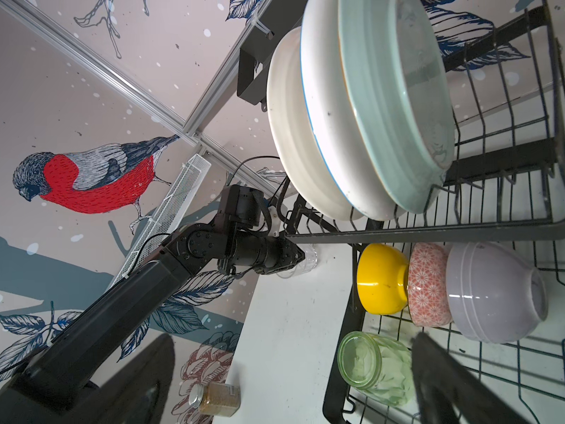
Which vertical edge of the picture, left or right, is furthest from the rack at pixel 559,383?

Left.

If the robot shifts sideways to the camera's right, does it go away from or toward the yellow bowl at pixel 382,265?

Toward.

